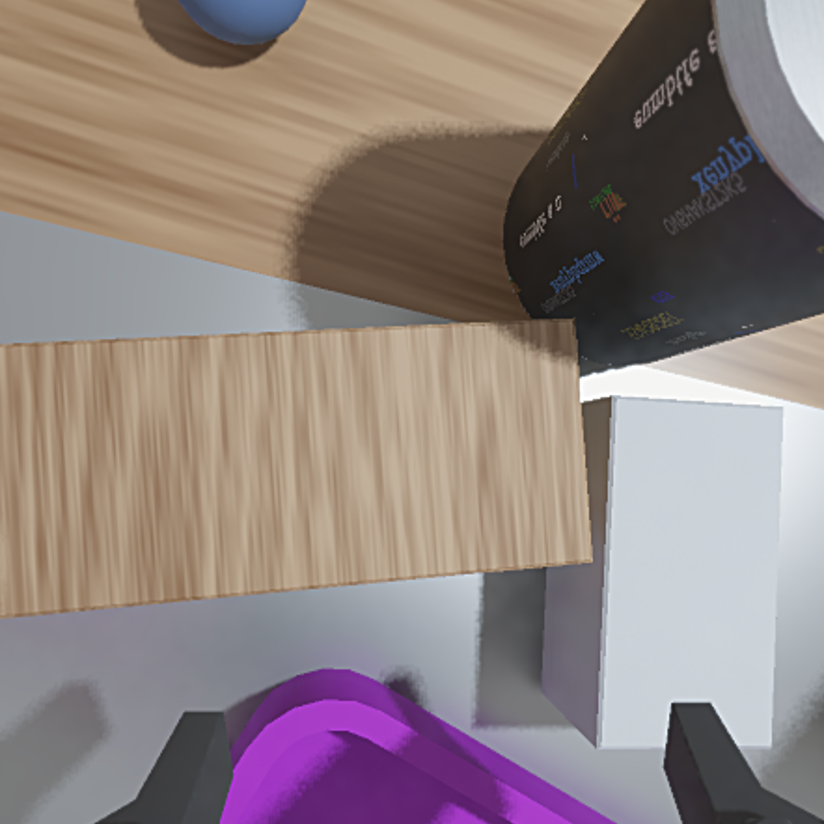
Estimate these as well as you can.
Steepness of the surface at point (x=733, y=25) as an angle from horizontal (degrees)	45
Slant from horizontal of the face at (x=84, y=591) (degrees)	0
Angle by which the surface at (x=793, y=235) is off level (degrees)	90
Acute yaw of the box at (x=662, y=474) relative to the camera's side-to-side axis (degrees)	87
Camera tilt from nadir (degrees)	8
